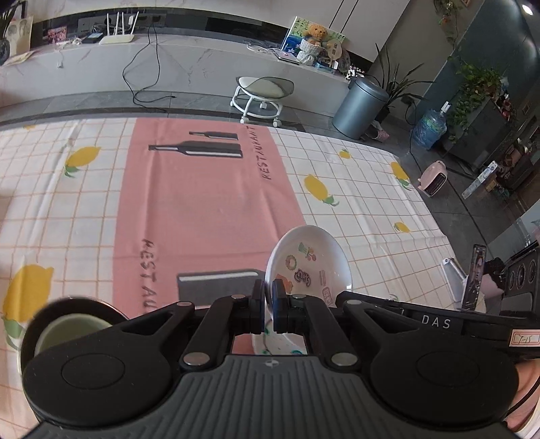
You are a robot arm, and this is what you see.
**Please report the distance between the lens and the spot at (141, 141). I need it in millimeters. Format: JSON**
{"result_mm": 399}

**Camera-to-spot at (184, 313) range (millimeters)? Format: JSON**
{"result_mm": 85}

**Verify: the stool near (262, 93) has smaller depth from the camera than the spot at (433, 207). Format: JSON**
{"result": true}

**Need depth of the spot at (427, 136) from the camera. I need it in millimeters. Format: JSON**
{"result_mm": 2053}

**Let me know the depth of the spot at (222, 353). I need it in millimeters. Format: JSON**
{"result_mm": 65}

